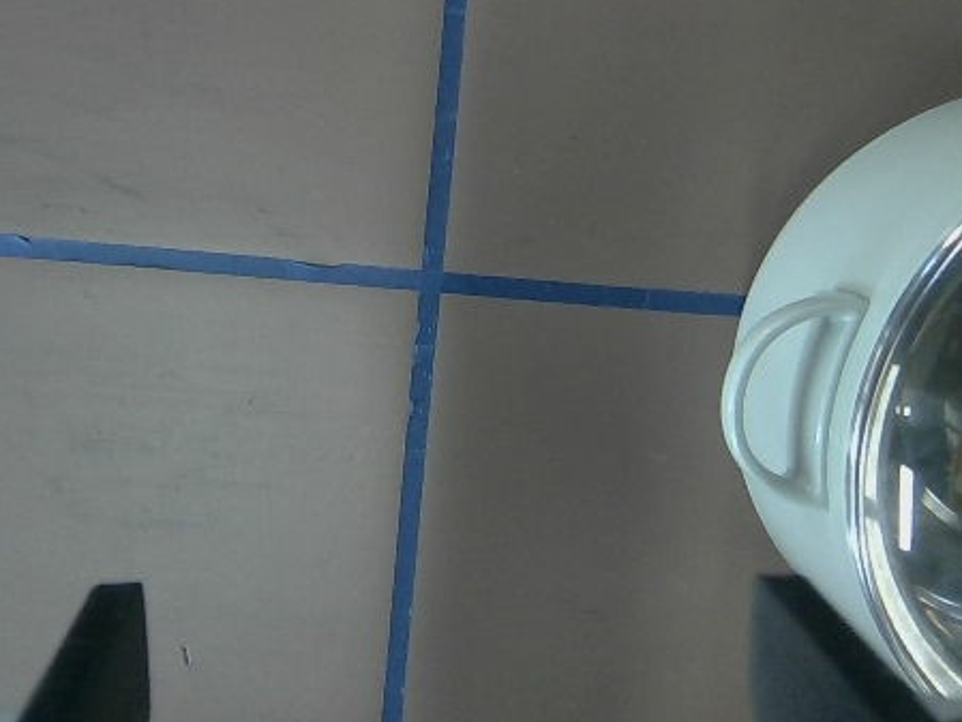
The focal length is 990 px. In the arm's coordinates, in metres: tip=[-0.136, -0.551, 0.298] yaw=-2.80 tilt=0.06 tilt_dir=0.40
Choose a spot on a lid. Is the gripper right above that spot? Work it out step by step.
Lid: at (945, 478)
Where the gripper would land: (430, 300)
Offset right in the image ≈ 0.211 m
Offset up in the image ≈ -0.067 m
Image right, in the arm's axes = (cos(yaw), sin(yaw)) = (cos(-2.80), sin(-2.80)) = (-0.942, -0.335)
Image up, in the arm's axes = (-sin(yaw), cos(yaw)) = (0.335, -0.942)
Move = offset right × image right + offset up × image up = 0.211 × (-0.942, -0.335) + (-0.067) × (0.335, -0.942) = (-0.221, -0.008) m
Goal = tip + move = (-0.136, -0.551) + (-0.221, -0.008) = (-0.357, -0.559) m
Length of the move = √((-0.221)² + (-0.008)²) = 0.221 m
Lined up (within 0.02 m)? 0.221 ≥ 0.02, so no
